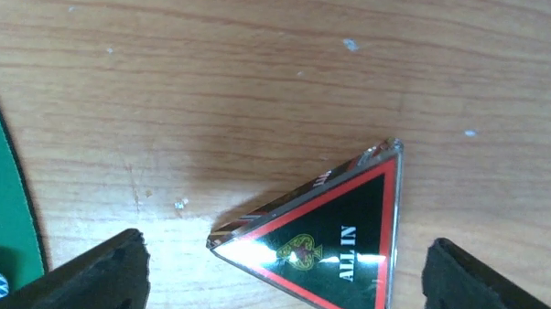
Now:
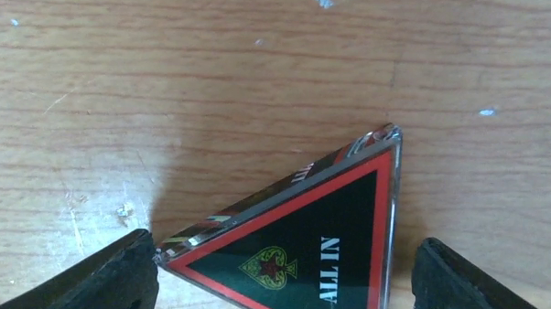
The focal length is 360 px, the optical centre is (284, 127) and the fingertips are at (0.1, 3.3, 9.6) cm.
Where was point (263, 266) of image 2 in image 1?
[295, 251]
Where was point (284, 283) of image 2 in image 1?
[311, 265]
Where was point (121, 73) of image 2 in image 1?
[190, 93]
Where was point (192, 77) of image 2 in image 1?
[246, 98]
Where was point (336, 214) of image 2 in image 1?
[353, 208]
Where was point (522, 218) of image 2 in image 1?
[496, 216]
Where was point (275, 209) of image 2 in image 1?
[306, 204]
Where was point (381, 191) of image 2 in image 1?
[387, 190]
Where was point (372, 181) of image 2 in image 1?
[380, 182]
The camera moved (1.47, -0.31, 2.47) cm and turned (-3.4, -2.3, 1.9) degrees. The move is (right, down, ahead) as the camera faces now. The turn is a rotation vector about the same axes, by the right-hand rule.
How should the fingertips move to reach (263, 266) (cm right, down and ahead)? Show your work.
In image 1: (295, 251)
Lens distortion: small
Without the rotation = (295, 251) rotated by (3.4, 2.3, -1.9) degrees = (313, 227)
Disparity in x = 313 - 263 = 50 px
Pixels from centre = 313 - 284 = 29 px
Depth = (focal length × move right - pixels from centre × move ahead) / disparity = (360 × 1.47 - 29 × 2.47) / 50 = (529.2 - 71.63) / 50 = 457.57 / 50 = 9.2 cm
Right of the camera = (x - centre x) × depth / focal length = (263 - 284) × 9.2 / 360 = -0.5 cm
Down from the camera = (y - centre y) × depth / focal length = (266 - 127) × 9.2 / 360 = 3.6 cm
Offset = (right, down, depth) - fingertips = (-0.5, 3.6, 9.2) - (0.1, 3.3, 9.6) = (-0.6, 0.3, -0.4) cm
Between the fingers? yes
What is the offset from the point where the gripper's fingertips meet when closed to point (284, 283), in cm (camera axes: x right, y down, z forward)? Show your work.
In image 1: (311, 265)
Lens distortion: small
Without the rotation = (311, 265) rotated by (3.4, 2.3, -1.9) degrees = (329, 240)
Disparity in x = 329 - 284 = 45 px
Pixels from centre = 329 - 284 = 45 px
Depth = (focal length × move right - pixels from centre × move ahead) / disparity = (360 × 1.47 - 45 × 2.47) / 45 = (529.2 - 111.15) / 45 = 418.05 / 45 = 9.3 cm
Right of the camera = (x - centre x) × depth / focal length = (284 - 284) × 9.3 / 360 = 0.0 cm
Down from the camera = (y - centre y) × depth / focal length = (283 - 127) × 9.3 / 360 = 4.0 cm
Offset = (right, down, depth) - fingertips = (0.0, 4.0, 9.3) - (0.1, 3.3, 9.6) = (-0.1, 0.7, -0.3) cm
Between the fingers? yes
